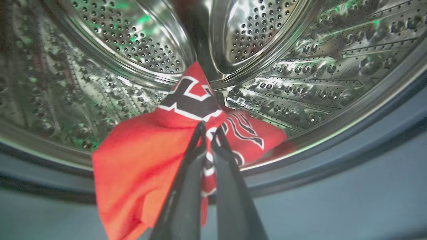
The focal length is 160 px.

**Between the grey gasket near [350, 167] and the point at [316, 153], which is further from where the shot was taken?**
the point at [316, 153]

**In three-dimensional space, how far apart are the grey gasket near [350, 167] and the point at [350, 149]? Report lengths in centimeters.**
About 1.6cm.

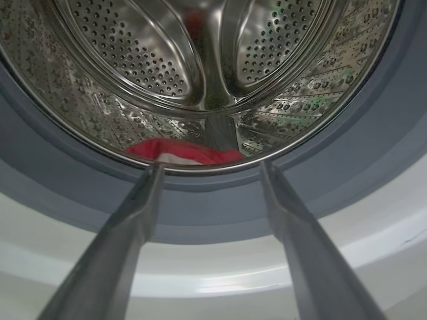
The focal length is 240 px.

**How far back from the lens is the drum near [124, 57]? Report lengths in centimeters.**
Estimated at 49.4cm.

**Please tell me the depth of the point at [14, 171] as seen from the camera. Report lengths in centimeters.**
16.5cm or so.

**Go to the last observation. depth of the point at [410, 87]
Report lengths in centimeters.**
Its depth is about 15.3cm.

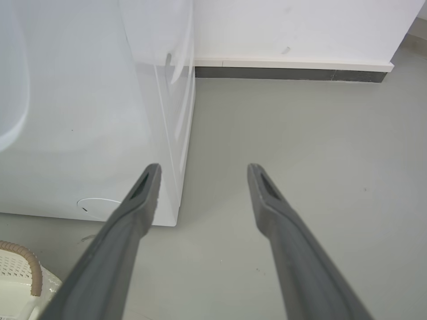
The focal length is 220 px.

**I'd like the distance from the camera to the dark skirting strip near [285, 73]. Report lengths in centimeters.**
It's roughly 78.2cm from the lens.

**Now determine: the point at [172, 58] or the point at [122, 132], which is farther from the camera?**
Looks like the point at [172, 58].

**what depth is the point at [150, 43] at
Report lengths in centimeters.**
It's 19.9cm away.

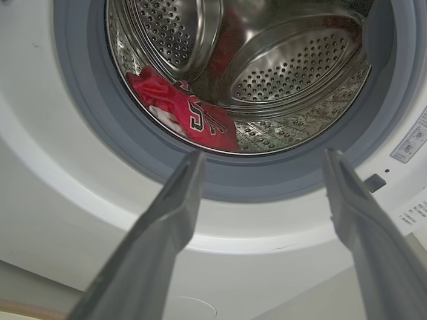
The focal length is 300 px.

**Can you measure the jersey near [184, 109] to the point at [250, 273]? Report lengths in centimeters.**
It's about 26.3cm.

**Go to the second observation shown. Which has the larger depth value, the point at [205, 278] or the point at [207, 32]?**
My answer is the point at [207, 32].

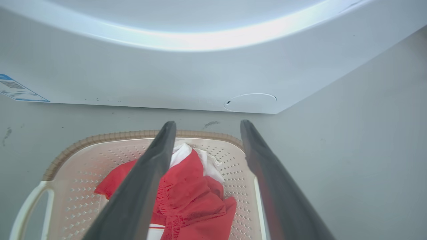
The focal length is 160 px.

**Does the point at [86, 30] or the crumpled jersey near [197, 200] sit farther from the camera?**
The farther one is the crumpled jersey near [197, 200].

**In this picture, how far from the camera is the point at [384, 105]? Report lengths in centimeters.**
The point at [384, 105] sits about 59.6cm away.

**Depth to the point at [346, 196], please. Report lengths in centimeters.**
I'd say 43.7cm.

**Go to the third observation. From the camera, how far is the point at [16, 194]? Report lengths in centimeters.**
It's roughly 34.3cm from the lens.

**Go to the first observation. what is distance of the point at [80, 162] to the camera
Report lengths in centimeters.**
About 15.8cm from the camera.

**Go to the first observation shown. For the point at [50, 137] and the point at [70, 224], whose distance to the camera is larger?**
The point at [50, 137] is the more distant one.

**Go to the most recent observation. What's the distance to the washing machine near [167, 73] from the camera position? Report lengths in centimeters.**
24.8cm, roughly.

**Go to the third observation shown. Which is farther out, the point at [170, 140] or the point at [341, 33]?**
The point at [341, 33].

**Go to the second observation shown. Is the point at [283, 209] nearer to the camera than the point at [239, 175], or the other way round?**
The point at [283, 209].

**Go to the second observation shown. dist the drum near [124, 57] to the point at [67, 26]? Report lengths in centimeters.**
I get 11.2cm.

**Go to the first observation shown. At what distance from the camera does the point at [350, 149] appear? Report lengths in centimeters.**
Somewhere near 14.2cm.

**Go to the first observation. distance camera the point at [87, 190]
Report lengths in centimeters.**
Approximately 14.9cm.

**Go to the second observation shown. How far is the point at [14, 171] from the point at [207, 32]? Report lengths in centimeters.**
Around 40.3cm, point to point.

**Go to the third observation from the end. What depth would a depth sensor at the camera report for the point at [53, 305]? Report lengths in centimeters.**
5.1cm.

